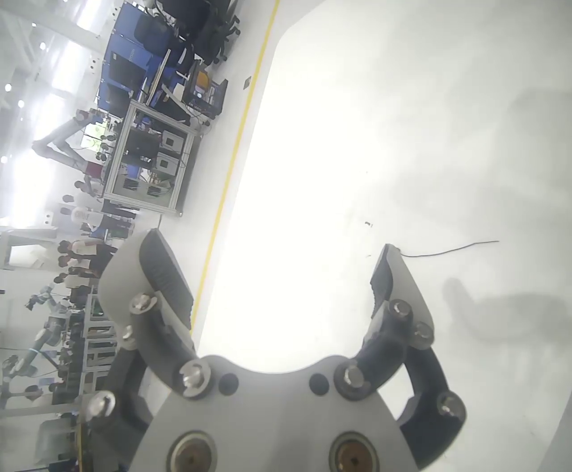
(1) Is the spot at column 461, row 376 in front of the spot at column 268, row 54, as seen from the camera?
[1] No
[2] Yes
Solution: [2] Yes
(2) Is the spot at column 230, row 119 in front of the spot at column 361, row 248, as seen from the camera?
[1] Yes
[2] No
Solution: [2] No
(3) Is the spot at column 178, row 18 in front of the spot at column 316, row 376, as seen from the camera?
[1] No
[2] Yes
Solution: [1] No
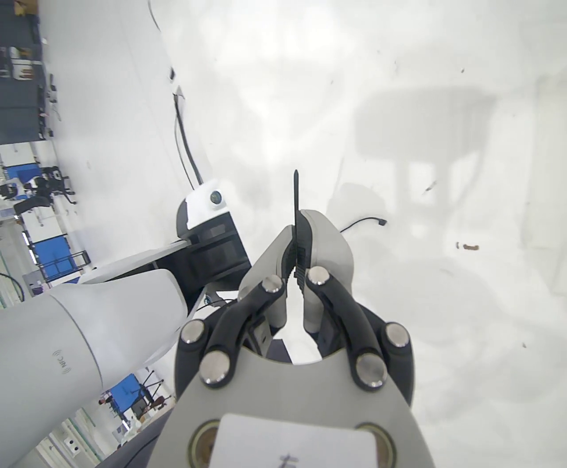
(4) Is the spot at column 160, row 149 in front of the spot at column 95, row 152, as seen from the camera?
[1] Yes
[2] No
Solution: [1] Yes
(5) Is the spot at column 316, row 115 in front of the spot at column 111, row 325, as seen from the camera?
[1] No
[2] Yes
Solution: [2] Yes
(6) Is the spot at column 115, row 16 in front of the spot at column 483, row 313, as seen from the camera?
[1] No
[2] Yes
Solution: [1] No
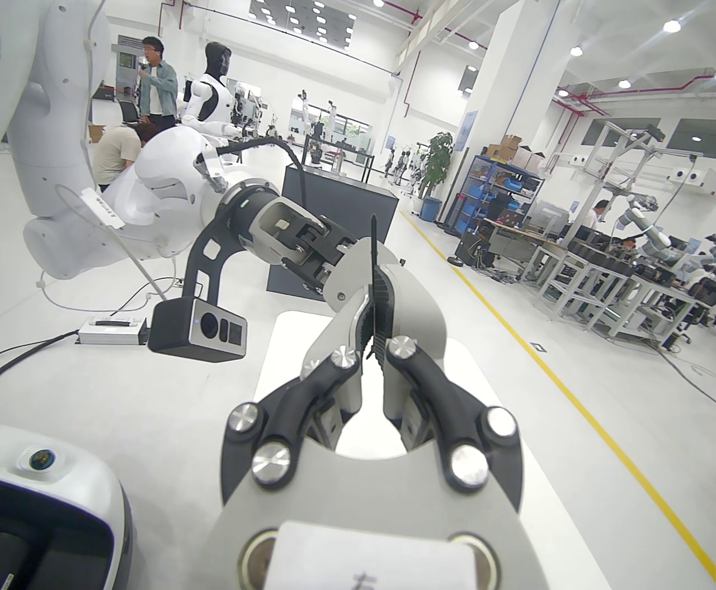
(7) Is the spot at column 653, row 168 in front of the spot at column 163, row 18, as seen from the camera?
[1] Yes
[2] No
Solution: [1] Yes
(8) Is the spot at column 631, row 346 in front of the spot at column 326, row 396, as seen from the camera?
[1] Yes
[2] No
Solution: [2] No
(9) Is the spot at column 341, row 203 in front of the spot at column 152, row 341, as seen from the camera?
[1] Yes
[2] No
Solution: [2] No
